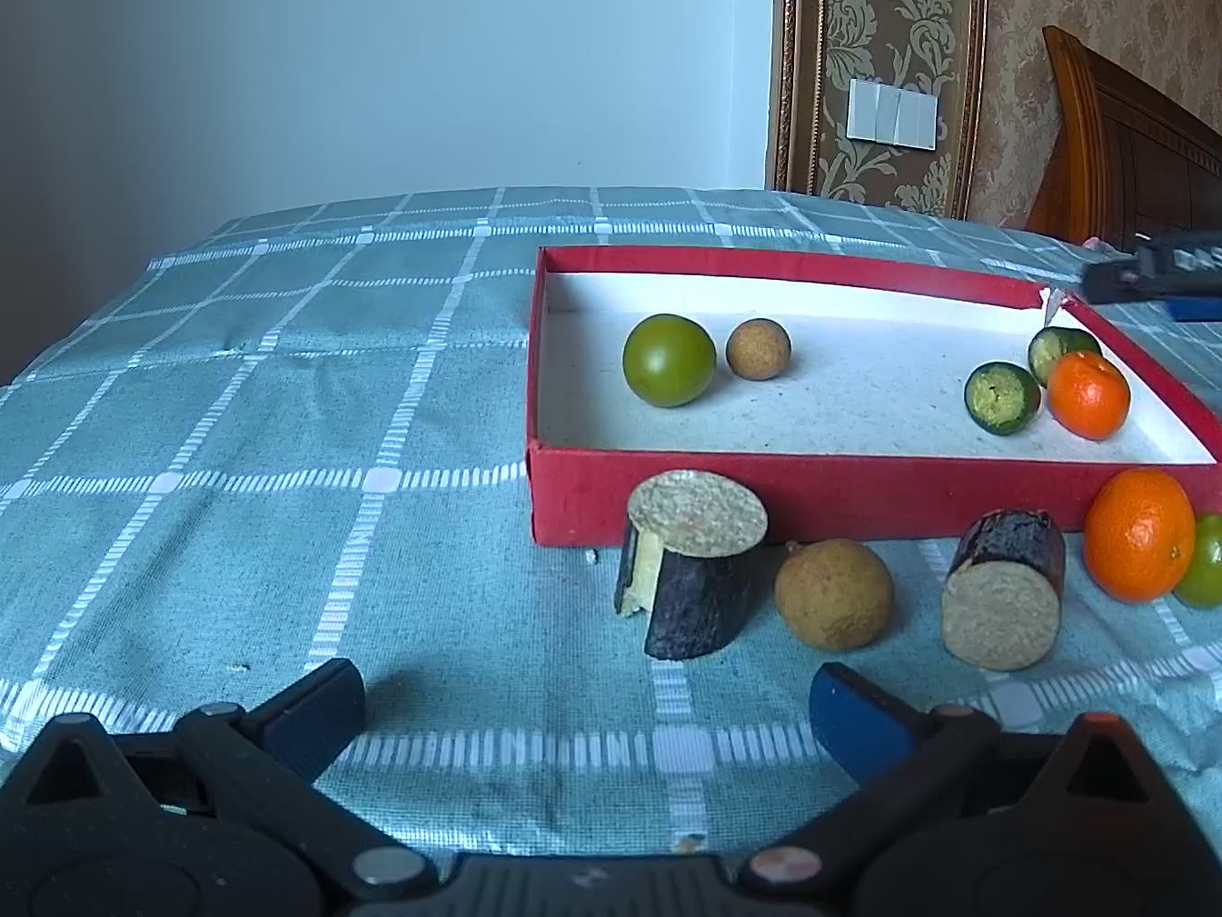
Is the pixel column number of the checked teal cloth at 262,470 lower than that of the image's centre column?
Answer:
yes
Using screen coordinates where y increases downward, is the dy needed to move a cursor from the round green fruit at 670,359 to the brown fruit at 832,589 positive or negative?
Answer:
positive
If this photo were rotated 180 degrees, would the brown fruit at 832,589 end up right of centre?
Answer:
no
If the camera's view of one object were obstructed by the other after lining them up, which would be doing the obstructing, the brown fruit at 832,589 or the round green fruit at 670,359?
Answer:
the brown fruit
If a flash went off at the camera, which object would its light reach last, the round green fruit at 670,359 or the brown fruit at 832,589?
Answer:
the round green fruit
